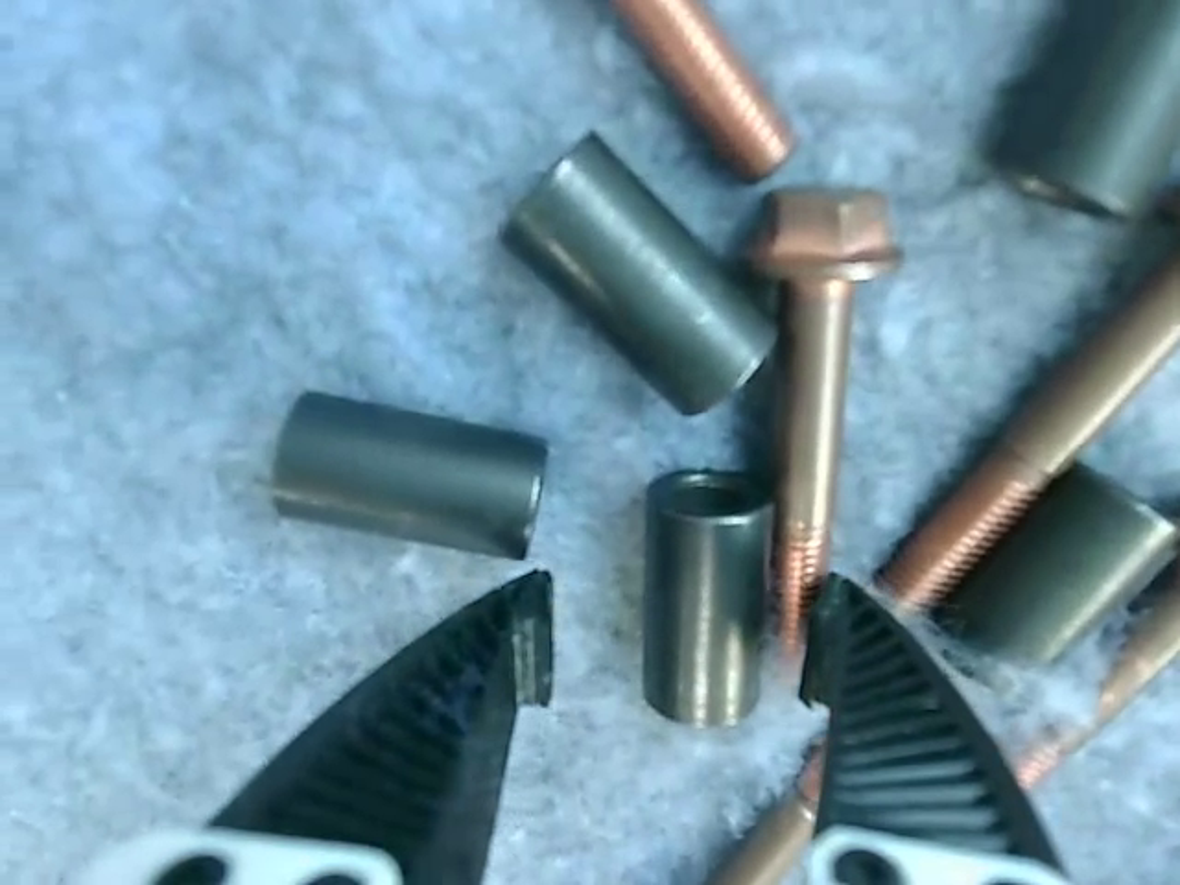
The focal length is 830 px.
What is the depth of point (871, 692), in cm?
9.7
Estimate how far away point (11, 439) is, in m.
0.119
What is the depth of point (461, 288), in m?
0.113
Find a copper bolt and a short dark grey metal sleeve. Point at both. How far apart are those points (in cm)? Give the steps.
Copper bolt: at (686, 45), depth ≈ 9.9 cm
Short dark grey metal sleeve: at (596, 235), depth ≈ 9.8 cm
Gap in the image plane ≈ 2.5 cm
Depth gap = 9.9 − 9.8 = 0.1 cm
Distance = √(gap in the image plane² + depth gap²) = √(2.5² + 0.1²) = 2.5 cm
